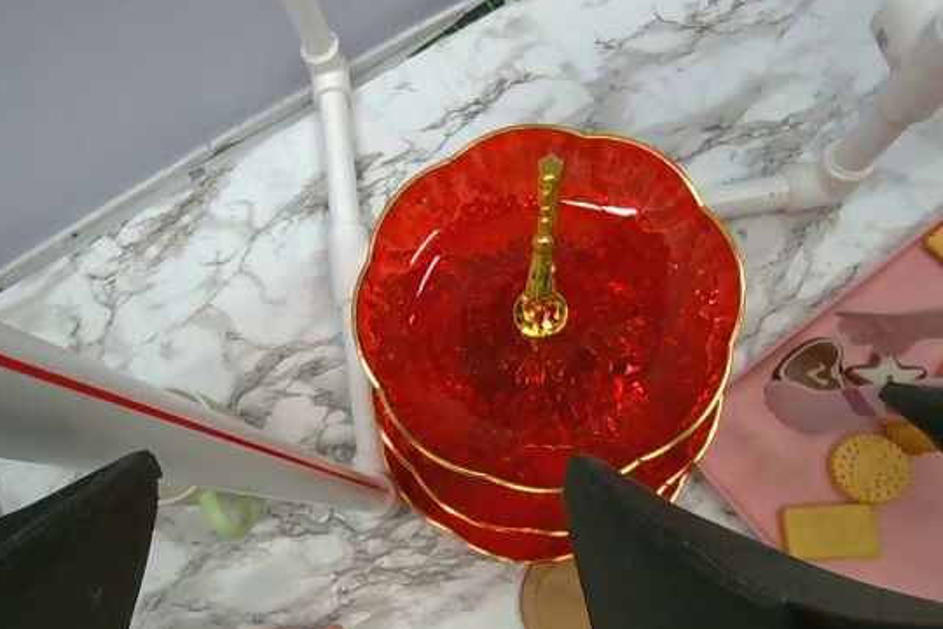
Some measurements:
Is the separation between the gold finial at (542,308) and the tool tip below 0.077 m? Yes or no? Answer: no
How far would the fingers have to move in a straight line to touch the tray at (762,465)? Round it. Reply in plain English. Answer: About 0.43 m from the tray at (762,465).
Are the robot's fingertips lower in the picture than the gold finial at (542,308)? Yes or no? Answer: Yes.
